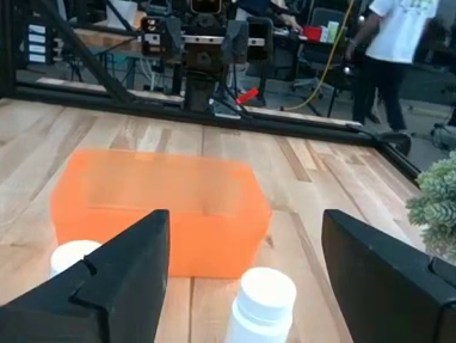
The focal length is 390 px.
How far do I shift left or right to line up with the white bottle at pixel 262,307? Looks like 1.5 cm to the right.
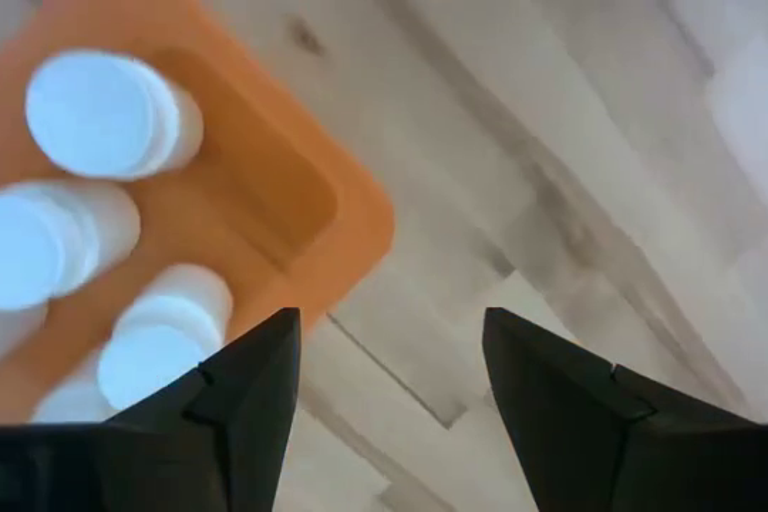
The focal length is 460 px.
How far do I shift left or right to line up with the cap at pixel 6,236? Looks like 11.6 cm to the left.
